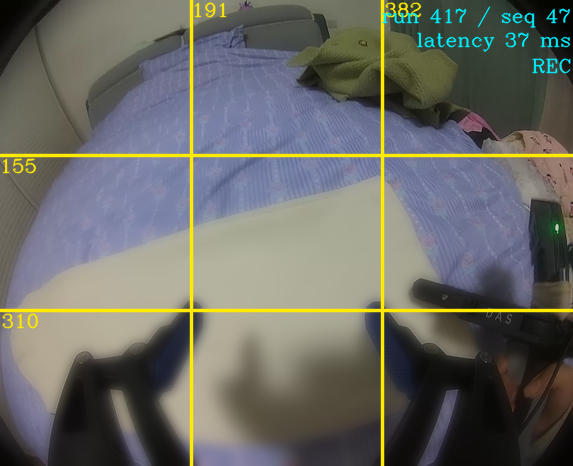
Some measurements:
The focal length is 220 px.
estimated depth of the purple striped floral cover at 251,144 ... 13.8 inches
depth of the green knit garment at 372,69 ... 12.0 inches
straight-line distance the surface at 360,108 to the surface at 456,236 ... 13.3 inches
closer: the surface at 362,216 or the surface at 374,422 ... the surface at 374,422
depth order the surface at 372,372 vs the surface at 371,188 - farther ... the surface at 371,188
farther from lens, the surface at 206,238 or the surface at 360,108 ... the surface at 360,108
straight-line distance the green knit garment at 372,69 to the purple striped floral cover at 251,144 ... 11.5 inches
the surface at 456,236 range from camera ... 8.2 inches
